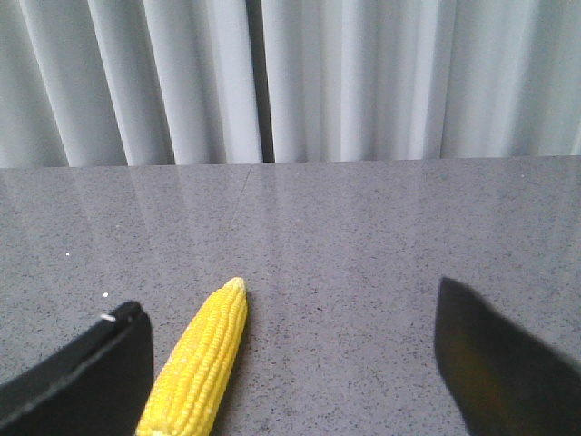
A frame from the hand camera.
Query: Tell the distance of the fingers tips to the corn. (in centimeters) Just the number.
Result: 23.6
